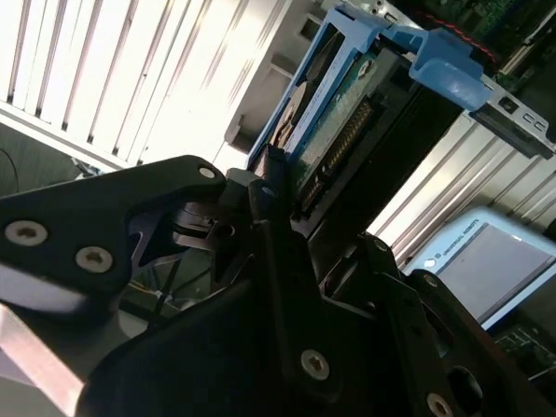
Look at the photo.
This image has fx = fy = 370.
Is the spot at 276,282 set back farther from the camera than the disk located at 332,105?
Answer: no
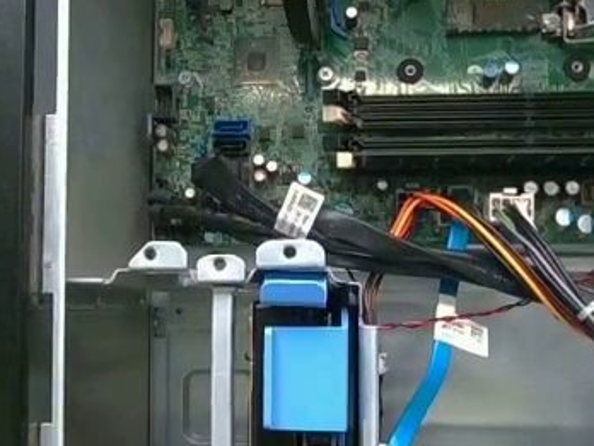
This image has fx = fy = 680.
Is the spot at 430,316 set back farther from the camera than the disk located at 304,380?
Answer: yes
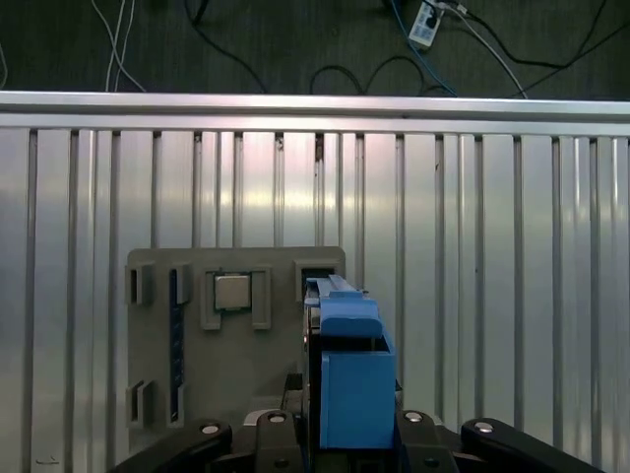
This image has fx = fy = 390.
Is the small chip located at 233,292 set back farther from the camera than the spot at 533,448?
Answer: yes
